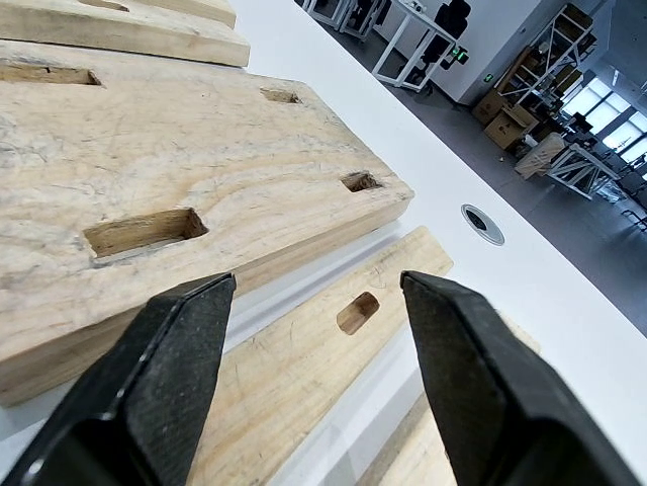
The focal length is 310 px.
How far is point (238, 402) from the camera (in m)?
0.096
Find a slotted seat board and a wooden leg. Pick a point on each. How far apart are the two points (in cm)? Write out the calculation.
Slotted seat board: pixel (183, 163), depth ≈ 13.0 cm
Wooden leg: pixel (294, 370), depth ≈ 10.9 cm
Difference in the image plane ≈ 9.4 cm
Depth difference = 13.0 - 10.9 = 2.1 cm
Total distance = √(difference in the image plane² + depth difference²) = √(9.4² + 2.1²) = 9.6 cm
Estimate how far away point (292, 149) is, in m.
0.181
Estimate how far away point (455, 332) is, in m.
0.066
